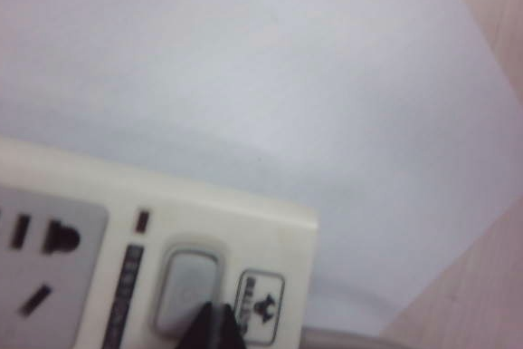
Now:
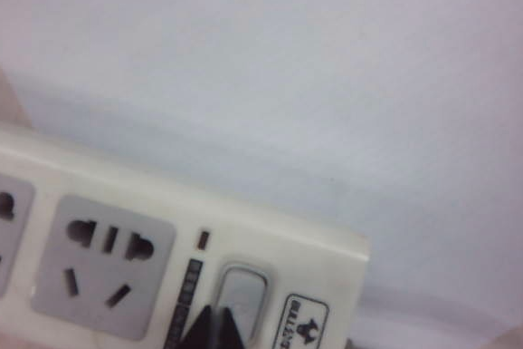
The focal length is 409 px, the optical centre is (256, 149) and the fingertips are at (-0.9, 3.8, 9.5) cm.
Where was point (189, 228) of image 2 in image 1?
[124, 210]
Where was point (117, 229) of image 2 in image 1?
[28, 218]
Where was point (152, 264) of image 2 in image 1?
[79, 256]
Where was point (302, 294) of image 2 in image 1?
[257, 269]
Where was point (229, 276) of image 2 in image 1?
[175, 260]
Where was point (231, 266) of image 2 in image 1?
[177, 249]
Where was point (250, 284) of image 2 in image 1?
[200, 266]
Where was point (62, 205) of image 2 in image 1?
out of view
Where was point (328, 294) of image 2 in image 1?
[282, 266]
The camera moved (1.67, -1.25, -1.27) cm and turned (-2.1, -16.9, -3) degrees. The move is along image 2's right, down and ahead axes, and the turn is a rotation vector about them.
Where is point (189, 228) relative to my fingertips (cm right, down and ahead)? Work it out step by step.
Same point in image 1: (124, 210)
Lens distortion: small
With the camera's turn undone = (124, 210) rotated by (2.1, 16.9, 3) degrees = (247, 189)
Disparity in x = 247 - 189 = 58 px
Pixels from centre = 247 - 256 = -9 px
Depth = (focal length * move right - pixels from centre * move ahead) / disparity = (409 * 1.67 - (-9) * (-1.27)) / 58 = (683.03 - 11.43) / 58 = 671.6 / 58 = 11.6 cm
Right of the camera = (x - centre x) * depth / focal length = (189 - 256) * 11.6 / 409 = -1.9 cm
Down from the camera = (y - centre y) * depth / focal length = (228 - 149) * 11.6 / 409 = 2.2 cm
Offset = (right, down, depth) - fingertips = (-1.9, 2.2, 11.6) - (-0.9, 3.8, 9.5) = (-1.0, -1.6, 2.1) cm
Is that point where the fingertips would close? no
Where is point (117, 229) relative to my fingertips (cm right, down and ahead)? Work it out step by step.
Same point in image 1: (28, 218)
Lens distortion: small
With the camera's turn undone = (28, 218) rotated by (2.1, 16.9, 3) degrees = (165, 188)
Disparity in x = 165 - 117 = 48 px
Pixels from centre = 165 - 256 = -91 px
Depth = (focal length * move right - pixels from centre * move ahead) / disparity = (409 * 1.67 - (-91) * (-1.27)) / 48 = (683.03 - 115.57) / 48 = 567.46 / 48 = 11.8 cm
Right of the camera = (x - centre x) * depth / focal length = (117 - 256) * 11.8 / 409 = -4.0 cm
Down from the camera = (y - centre y) * depth / focal length = (229 - 149) * 11.8 / 409 = 2.3 cm
Offset = (right, down, depth) - fingertips = (-4.0, 2.3, 11.8) - (-0.9, 3.8, 9.5) = (-3.1, -1.5, 2.3) cm
Is that point where the fingertips would close? no
